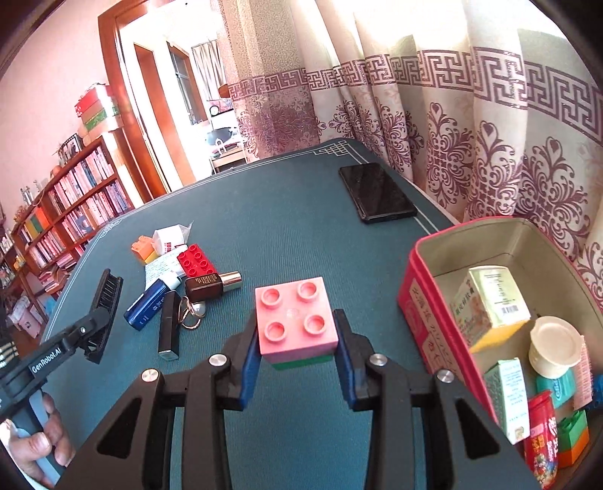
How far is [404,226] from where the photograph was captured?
264 millimetres

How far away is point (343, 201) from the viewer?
0.33 m

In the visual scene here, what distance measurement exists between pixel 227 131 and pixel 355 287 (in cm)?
315.1

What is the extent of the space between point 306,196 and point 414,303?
25.4cm

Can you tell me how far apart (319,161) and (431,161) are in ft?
0.82

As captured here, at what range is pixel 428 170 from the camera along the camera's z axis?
0.28 metres

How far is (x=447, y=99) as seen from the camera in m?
0.18

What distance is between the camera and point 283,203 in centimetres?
35.7

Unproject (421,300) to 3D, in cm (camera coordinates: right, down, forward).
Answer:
(8.5, 2.9, 14.0)

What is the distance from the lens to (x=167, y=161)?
1348mm

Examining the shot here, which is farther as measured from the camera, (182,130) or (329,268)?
(182,130)

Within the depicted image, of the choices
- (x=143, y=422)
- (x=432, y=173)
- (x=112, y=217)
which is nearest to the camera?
(x=143, y=422)

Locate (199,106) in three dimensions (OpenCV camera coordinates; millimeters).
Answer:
(-1840, -2852, 3405)

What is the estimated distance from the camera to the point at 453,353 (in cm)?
10.2

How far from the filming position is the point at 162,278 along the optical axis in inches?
9.88

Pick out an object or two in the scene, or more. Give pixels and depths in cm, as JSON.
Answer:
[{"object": "blue tube", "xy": [151, 305], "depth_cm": 23.3}, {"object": "black phone", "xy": [377, 192], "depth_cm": 31.3}, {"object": "slim black stick", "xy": [169, 326], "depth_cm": 20.5}, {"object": "pink block", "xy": [296, 320], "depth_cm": 9.3}, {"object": "open red tin", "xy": [426, 302], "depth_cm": 13.4}, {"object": "brown bottle", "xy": [211, 285], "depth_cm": 21.8}]

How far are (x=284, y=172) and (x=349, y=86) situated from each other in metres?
0.22

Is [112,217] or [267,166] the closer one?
[267,166]
